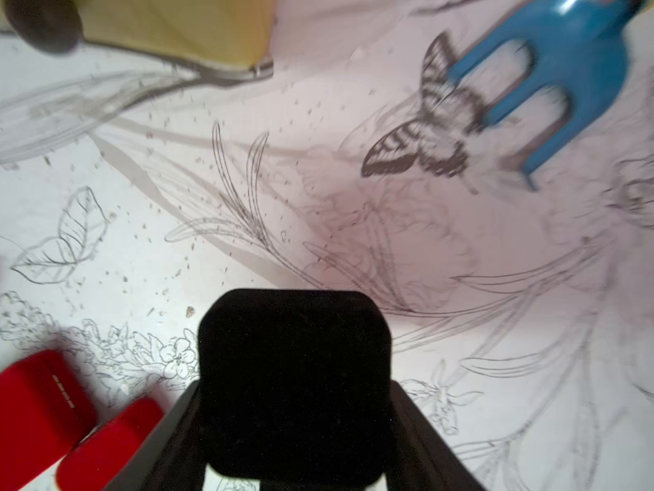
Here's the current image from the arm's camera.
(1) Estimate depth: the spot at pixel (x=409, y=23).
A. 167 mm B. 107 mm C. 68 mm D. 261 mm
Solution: A. 167 mm
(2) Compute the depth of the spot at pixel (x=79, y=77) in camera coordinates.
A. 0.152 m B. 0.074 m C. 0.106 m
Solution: A. 0.152 m
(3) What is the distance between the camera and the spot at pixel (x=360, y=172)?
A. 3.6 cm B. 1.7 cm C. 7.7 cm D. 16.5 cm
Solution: D. 16.5 cm
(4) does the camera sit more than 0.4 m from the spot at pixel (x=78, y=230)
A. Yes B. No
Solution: B. No
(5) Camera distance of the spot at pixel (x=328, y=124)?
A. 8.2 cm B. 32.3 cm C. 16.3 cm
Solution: C. 16.3 cm
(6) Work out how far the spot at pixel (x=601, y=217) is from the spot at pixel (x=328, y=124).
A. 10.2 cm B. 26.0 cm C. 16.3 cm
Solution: C. 16.3 cm
